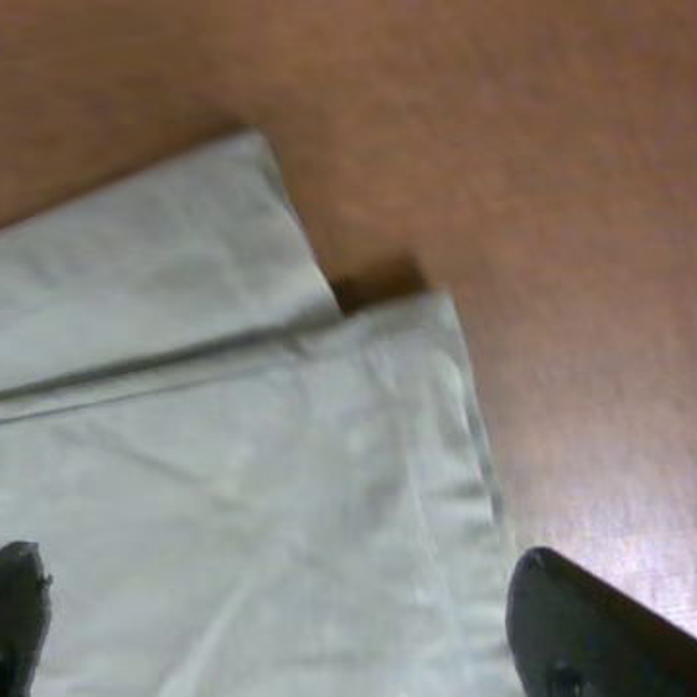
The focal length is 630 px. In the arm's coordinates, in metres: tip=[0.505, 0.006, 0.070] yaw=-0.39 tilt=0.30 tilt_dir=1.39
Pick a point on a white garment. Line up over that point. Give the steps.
White garment: at (241, 484)
Spot straight below the gripper: (296, 435)
Error right in the picture ≈ -0.016 m
Error up in the picture ≈ -0.014 m
Picture right, in the arm's axes = (cos(yaw), sin(yaw)) = (cos(-0.39), sin(-0.39)) = (0.925, -0.380)
Picture up, in the arm's axes = (-sin(yaw), cos(yaw)) = (0.380, 0.925)
Move = error right × picture right + error up × picture up = -0.016 × (0.925, -0.380) + (-0.014) × (0.380, 0.925) = (-0.020, -0.007) m
New position = tip + move = (0.505, 0.006) + (-0.020, -0.007) = (0.485, -0.001) m
Length of the move = √((-0.020)² + (-0.007)²) = 0.021 m
Lined up to begin with (within 0.02 m)? 0.021 ≥ 0.02, so no
